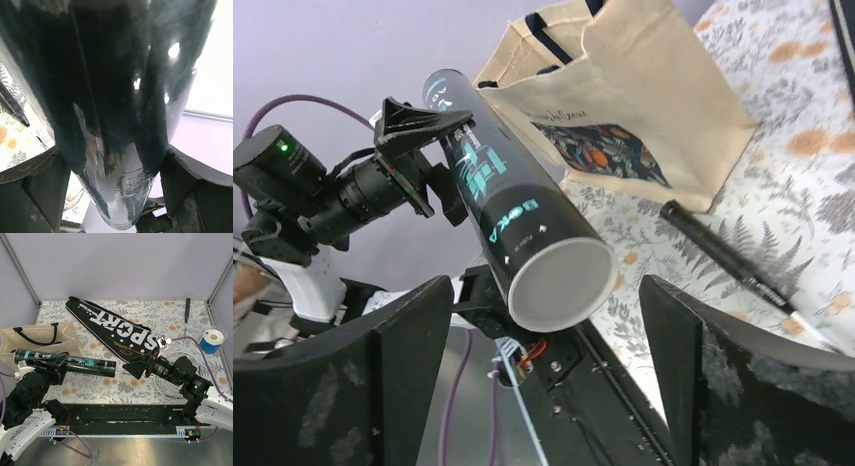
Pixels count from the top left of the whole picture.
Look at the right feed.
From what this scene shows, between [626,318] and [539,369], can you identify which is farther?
[539,369]

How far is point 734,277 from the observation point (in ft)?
1.341

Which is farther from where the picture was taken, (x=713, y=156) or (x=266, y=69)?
(x=266, y=69)

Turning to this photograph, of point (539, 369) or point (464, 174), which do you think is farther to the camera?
point (539, 369)

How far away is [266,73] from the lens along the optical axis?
0.578 metres

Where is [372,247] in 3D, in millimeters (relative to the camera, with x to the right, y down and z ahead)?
(-346, 20, 747)

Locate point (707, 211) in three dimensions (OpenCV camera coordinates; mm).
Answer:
(202, -33, 480)

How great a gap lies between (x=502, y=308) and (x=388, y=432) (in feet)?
1.287

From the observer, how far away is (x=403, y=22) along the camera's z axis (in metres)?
0.609

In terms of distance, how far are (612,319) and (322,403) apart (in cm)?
45.8

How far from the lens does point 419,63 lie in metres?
0.641

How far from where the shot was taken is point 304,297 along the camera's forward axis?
51.6cm

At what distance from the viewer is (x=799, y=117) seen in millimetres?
457

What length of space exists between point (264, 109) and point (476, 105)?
1.120 feet

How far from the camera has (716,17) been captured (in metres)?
0.688

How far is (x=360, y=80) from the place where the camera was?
2.044 feet

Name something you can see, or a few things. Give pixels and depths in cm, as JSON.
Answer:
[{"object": "thin black handle", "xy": [719, 258], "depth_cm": 41.7}]

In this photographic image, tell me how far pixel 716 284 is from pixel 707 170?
14.9cm
